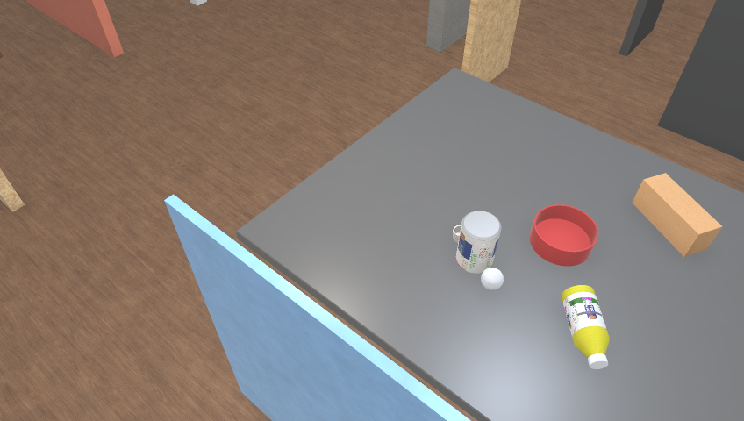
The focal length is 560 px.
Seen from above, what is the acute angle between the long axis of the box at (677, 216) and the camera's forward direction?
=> 20°.
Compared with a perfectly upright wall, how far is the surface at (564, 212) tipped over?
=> 0°.
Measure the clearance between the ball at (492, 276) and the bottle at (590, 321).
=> 107 millimeters.
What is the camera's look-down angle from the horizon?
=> 47°.
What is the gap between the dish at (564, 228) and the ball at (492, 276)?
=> 110 millimeters.
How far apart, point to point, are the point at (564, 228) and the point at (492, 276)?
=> 236 millimeters.
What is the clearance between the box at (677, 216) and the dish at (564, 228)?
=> 147 millimeters.
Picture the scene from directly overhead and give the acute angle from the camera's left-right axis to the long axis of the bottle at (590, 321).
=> 90°.
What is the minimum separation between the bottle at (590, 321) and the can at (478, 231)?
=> 142 millimeters.
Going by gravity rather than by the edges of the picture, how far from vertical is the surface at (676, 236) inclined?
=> 0°.
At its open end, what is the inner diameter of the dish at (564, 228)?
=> 120 millimeters.
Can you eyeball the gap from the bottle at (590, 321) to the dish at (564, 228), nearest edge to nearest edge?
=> 87 millimeters.
